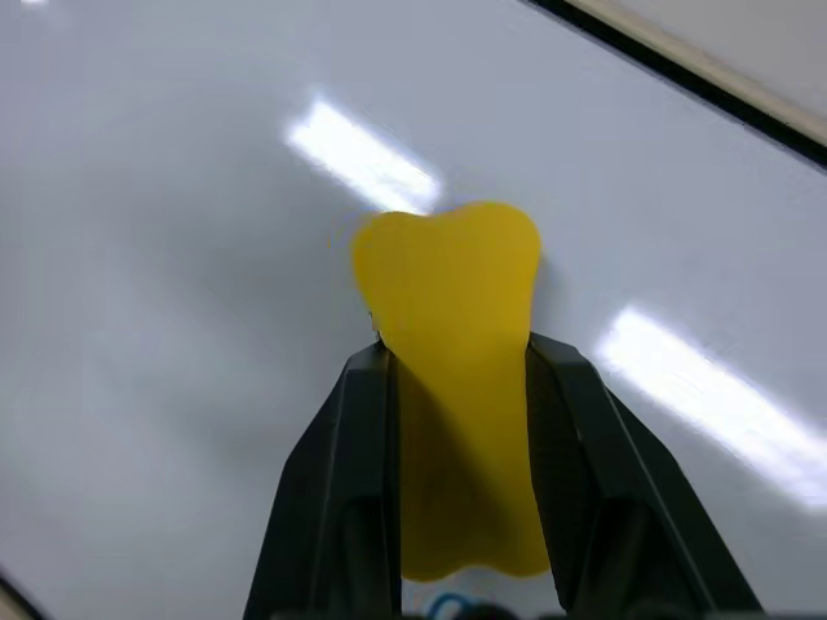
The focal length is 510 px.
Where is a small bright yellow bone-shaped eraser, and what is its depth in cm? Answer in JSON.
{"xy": [446, 278], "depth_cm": 9.1}
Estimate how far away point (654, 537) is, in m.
0.061
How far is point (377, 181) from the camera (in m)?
0.120
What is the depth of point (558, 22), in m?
0.114
